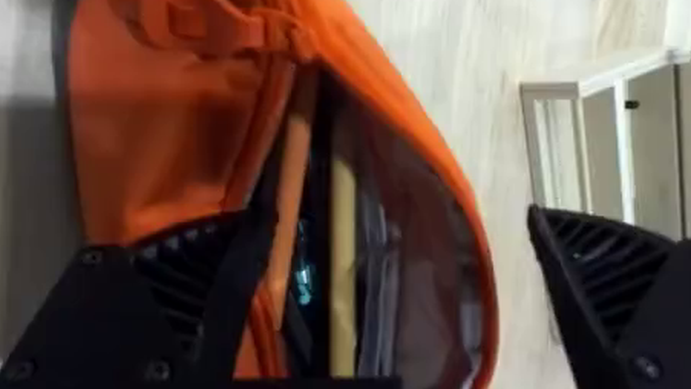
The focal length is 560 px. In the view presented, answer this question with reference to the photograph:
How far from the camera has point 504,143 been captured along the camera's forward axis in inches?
13.07

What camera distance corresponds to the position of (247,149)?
192mm

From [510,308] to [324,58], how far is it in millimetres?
236

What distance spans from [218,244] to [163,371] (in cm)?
5.4

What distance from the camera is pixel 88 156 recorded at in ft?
0.686

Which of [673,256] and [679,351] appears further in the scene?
[673,256]

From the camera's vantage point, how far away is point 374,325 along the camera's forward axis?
221 mm

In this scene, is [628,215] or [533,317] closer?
[628,215]

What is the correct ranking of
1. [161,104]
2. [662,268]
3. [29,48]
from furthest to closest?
[29,48] → [161,104] → [662,268]

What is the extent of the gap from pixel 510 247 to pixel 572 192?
0.176 feet

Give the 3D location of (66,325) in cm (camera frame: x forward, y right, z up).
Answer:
(12.3, -5.7, -2.7)

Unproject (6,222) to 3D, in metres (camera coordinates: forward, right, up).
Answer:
(0.205, -0.116, -0.009)

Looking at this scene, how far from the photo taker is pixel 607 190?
344 mm

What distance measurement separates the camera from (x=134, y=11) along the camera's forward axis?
7.65 inches

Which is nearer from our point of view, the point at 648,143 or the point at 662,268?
the point at 662,268

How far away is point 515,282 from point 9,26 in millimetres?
295

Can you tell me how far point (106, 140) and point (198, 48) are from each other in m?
0.049

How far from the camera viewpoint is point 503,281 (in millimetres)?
348

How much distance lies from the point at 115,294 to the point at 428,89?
20.5cm

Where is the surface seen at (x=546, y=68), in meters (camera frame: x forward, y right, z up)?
(0.343, 0.127, 0.080)

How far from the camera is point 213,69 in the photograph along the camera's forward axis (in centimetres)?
19.3

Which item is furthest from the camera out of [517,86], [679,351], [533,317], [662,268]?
[533,317]

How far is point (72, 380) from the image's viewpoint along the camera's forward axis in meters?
0.110
